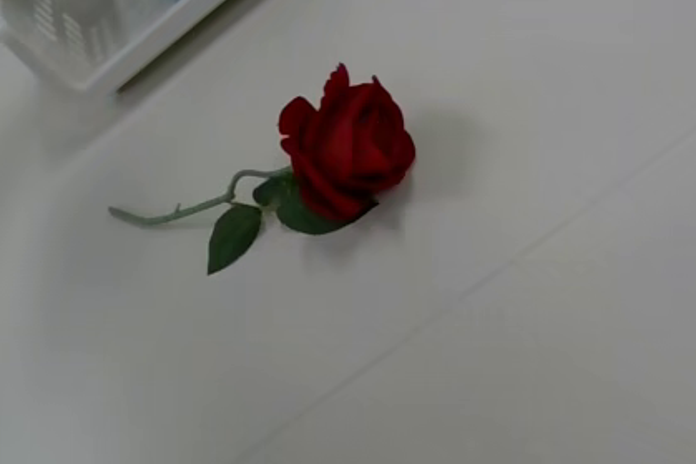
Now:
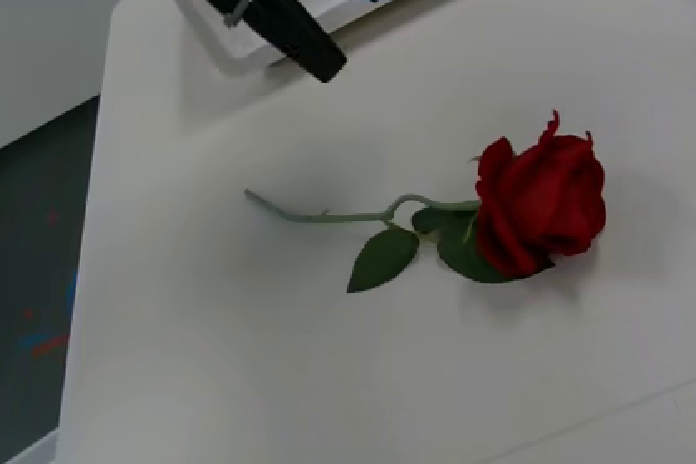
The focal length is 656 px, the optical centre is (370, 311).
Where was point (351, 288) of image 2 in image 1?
[210, 270]
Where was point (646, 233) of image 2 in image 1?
[451, 156]
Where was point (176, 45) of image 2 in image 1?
[31, 92]
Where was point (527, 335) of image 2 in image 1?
[362, 270]
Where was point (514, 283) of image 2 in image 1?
[346, 228]
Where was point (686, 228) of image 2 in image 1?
[483, 144]
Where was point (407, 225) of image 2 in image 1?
[249, 200]
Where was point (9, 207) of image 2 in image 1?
out of view
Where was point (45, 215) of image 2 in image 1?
out of view
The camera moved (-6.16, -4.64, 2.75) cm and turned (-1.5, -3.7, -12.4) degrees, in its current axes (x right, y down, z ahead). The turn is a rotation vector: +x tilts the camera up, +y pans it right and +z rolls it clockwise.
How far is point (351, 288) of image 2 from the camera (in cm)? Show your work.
In image 1: (210, 270)
Lens distortion: small
With the camera's turn undone = (210, 270) rotated by (1.5, 3.7, 12.4) degrees = (268, 225)
Shift in x = 268 - 351 = -83 px
Pixels from centre = 268 - 370 = -102 px
Depth = (focal length * move right - pixels from centre * move ahead) / shift = (656 * (-6.16) - (-102) * 2.75) / (-83) = (-4040.96 - (-280.5)) / (-83) = -3760.46 / (-83) = 45.3 cm
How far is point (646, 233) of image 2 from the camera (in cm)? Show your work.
In image 1: (451, 156)
Lens distortion: small
With the camera's turn undone = (451, 156) rotated by (1.5, 3.7, 12.4) degrees = (529, 162)
Shift in x = 529 - 646 = -117 px
Pixels from centre = 529 - 370 = 159 px
Depth = (focal length * move right - pixels from centre * move ahead) / shift = (656 * (-6.16) - 159 * 2.75) / (-117) = (-4040.96 - 437.25) / (-117) = -4478.21 / (-117) = 38.3 cm
